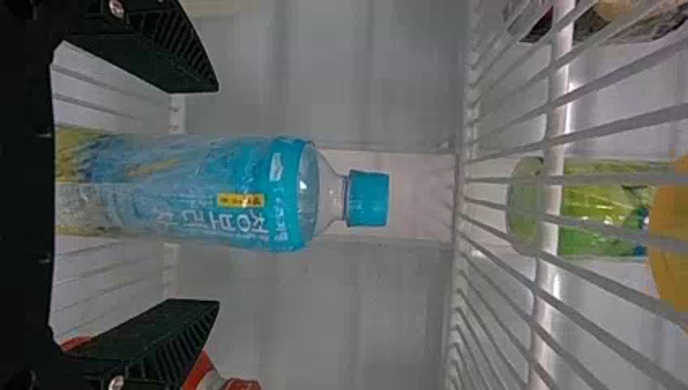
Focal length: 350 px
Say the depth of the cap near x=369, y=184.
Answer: Approx. 18.8 centimetres
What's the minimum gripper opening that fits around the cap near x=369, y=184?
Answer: Approx. 2.2 centimetres
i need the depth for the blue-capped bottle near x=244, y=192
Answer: Approx. 16.9 centimetres
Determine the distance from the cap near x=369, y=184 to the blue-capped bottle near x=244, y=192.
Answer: Approx. 6.4 centimetres
